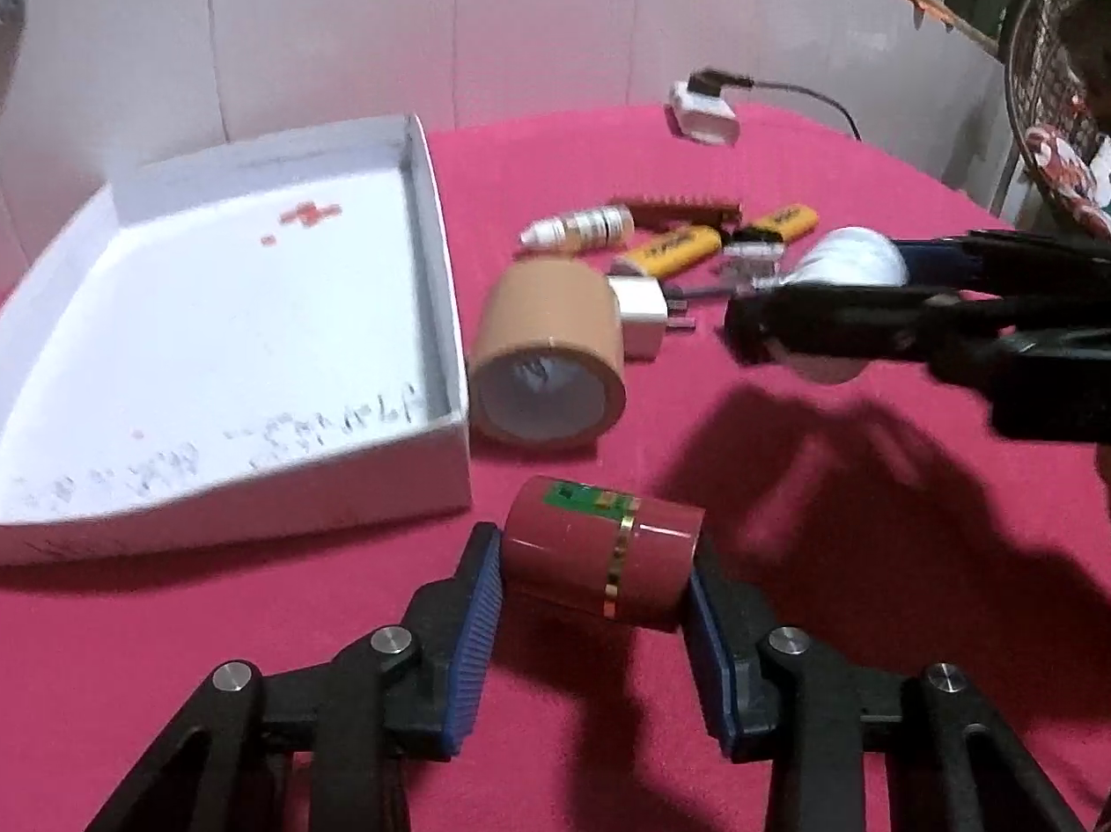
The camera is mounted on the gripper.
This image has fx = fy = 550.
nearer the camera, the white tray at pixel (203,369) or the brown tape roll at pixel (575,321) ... the brown tape roll
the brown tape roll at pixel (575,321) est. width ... 1.8 in
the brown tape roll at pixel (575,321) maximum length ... 2.5 in
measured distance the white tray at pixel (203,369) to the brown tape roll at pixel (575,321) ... 6.4 in
